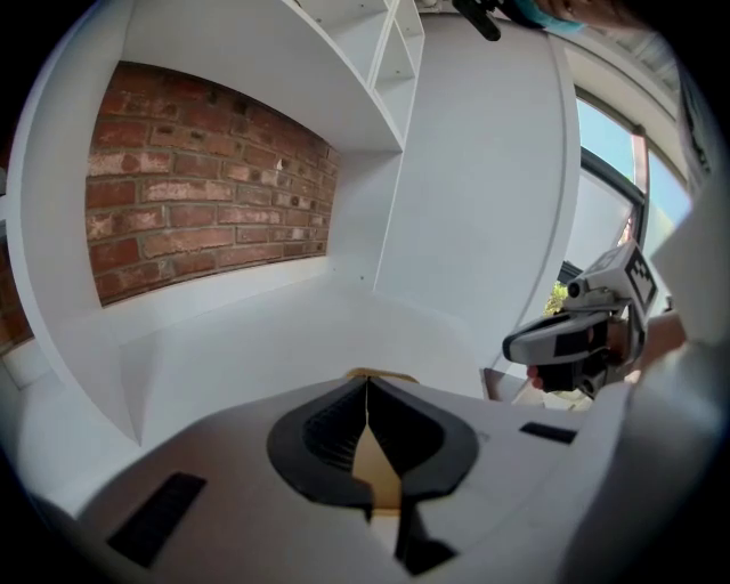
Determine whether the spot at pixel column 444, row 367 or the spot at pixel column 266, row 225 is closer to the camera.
the spot at pixel column 444, row 367
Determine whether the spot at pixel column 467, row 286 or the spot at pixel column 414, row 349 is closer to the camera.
the spot at pixel column 414, row 349
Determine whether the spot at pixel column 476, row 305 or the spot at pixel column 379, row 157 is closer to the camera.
the spot at pixel column 379, row 157
